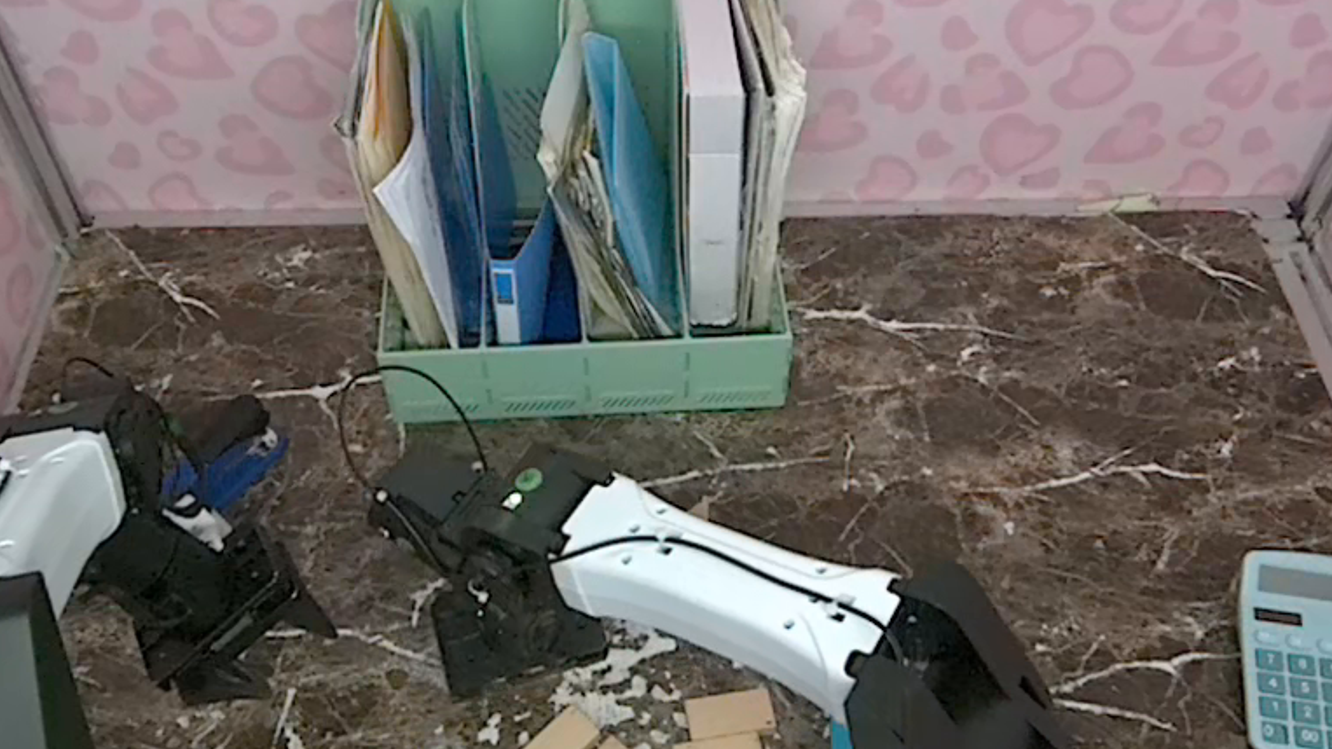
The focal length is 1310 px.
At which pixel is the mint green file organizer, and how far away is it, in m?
(578, 159), 0.956 m
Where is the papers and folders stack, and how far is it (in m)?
(606, 213), 0.970 m
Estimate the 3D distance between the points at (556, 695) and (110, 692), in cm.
32.1
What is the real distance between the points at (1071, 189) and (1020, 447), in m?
0.322
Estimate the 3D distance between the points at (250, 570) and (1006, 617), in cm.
54.4
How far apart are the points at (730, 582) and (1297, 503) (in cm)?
62.4
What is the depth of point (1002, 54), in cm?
115.3
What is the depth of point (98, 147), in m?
1.209
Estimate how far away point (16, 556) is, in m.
0.544
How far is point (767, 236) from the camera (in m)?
1.054
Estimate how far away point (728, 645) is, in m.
0.650
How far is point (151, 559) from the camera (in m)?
0.760
